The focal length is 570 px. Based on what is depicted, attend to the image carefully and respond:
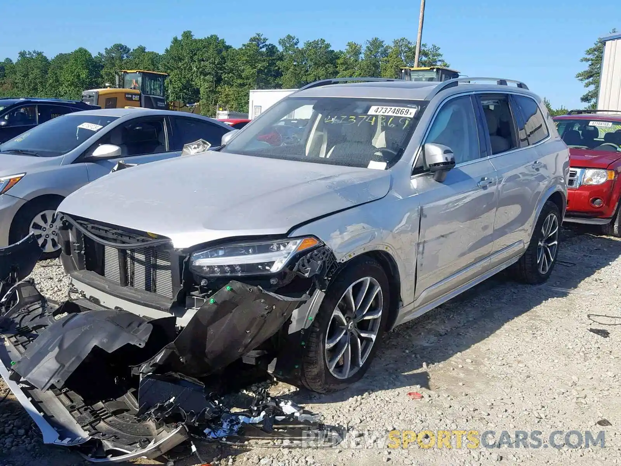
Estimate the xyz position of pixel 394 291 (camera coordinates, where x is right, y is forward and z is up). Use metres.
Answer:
(0.56, 3.80, -0.39)

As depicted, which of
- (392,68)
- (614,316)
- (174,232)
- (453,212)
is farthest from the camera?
(392,68)

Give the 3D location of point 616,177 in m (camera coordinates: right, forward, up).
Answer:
(4.36, 8.16, 0.79)

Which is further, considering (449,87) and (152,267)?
(449,87)

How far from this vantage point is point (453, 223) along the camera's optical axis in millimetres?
4172

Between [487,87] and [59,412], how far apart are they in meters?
4.20

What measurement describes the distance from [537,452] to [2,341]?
3092mm

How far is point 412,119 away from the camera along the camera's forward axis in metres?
4.16

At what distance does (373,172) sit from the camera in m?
3.78

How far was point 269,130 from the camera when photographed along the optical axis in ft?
15.6

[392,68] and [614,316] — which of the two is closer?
[614,316]

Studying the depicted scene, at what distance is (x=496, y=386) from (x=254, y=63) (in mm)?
75074

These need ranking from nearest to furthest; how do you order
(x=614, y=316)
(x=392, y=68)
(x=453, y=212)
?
(x=453, y=212) → (x=614, y=316) → (x=392, y=68)

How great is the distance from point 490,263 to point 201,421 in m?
3.05

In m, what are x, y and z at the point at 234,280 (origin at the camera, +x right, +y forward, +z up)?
(-0.39, 2.94, -0.24)

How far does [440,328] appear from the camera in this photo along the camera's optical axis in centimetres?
483

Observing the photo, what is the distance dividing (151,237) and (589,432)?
275 cm

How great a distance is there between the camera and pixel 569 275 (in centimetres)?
665

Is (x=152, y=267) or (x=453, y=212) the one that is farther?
(x=453, y=212)

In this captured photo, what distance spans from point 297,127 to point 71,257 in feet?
6.52

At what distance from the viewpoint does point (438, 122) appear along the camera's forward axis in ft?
14.0

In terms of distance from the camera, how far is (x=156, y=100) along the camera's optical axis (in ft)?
93.6

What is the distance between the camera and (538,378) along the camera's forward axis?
13.2 feet
